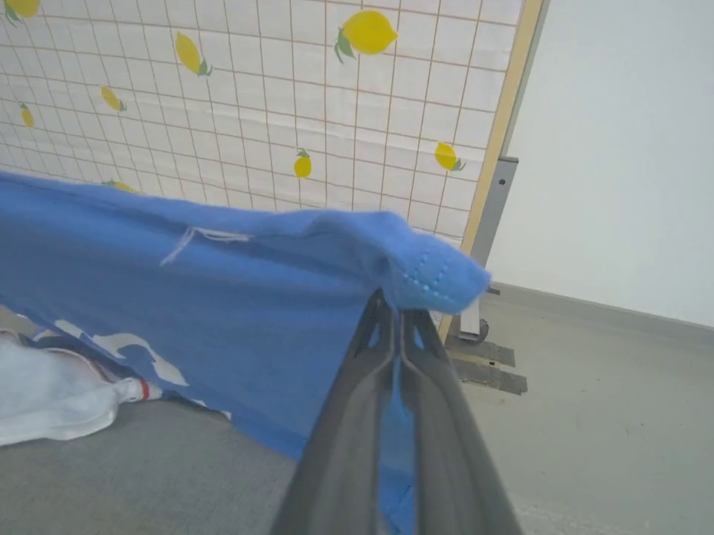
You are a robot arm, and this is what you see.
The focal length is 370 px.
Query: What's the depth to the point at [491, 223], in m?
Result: 0.629
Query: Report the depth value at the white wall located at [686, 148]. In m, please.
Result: 0.515
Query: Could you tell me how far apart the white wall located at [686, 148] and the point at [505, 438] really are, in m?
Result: 0.523
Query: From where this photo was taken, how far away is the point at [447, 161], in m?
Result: 0.471
